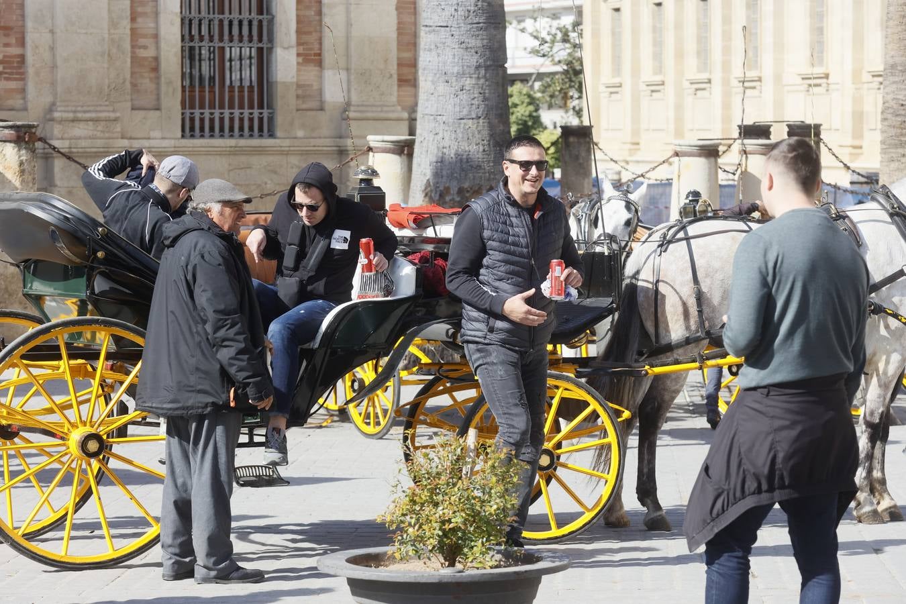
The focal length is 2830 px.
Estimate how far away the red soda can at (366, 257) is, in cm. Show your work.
Edge pixels: (365, 238), (368, 272)
Actual size: about 18.0 cm
Size in the image = sqrt((368 - 365)^2 + (272 - 238)^2) = 34 px
Distance = focal length * actual size / size in the image = 2830 * 18.0 / 34 = 1498.2 cm
